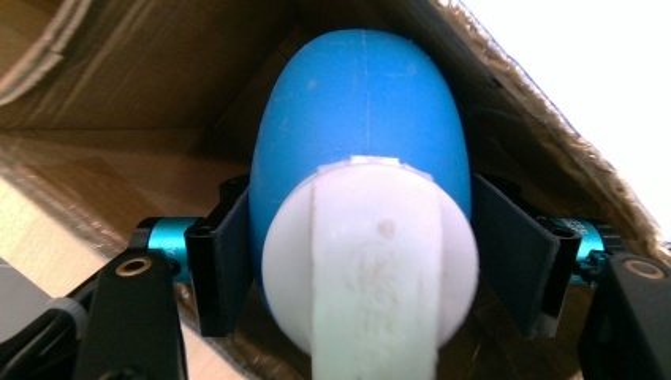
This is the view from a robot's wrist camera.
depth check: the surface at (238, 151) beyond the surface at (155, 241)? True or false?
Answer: True
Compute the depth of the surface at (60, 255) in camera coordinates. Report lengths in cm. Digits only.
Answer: 24.8
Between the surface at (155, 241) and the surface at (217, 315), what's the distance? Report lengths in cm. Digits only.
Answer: 2.1
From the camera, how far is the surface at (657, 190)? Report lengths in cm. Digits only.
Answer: 23.7
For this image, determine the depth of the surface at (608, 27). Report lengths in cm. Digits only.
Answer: 22.1
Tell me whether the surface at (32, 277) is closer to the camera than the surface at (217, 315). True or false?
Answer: False
